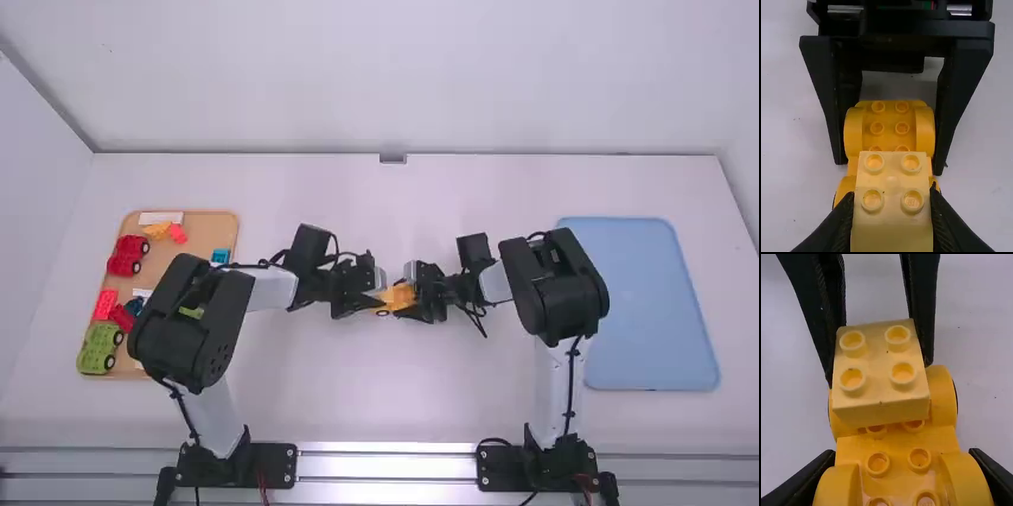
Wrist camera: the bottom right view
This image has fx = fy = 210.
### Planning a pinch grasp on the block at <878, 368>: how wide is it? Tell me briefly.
In reality, the block at <878, 368> is 0.032 m wide.

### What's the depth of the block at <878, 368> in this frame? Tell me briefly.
The estimated depth of the block at <878, 368> from the camera is 0.076 m.

